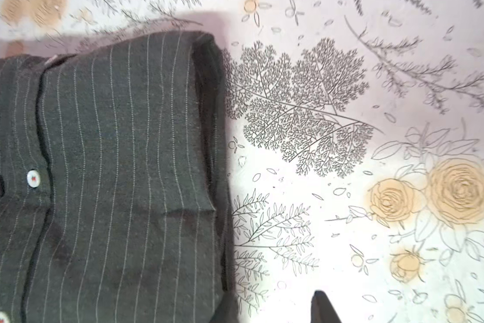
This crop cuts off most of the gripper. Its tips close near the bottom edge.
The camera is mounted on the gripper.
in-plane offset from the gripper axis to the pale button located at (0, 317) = 0.183 meters to the left and 0.099 meters down
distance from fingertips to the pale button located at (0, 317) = 0.219 meters
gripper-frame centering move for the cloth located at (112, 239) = 0.108 meters to the left and 0.057 meters down
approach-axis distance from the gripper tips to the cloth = 0.089 meters
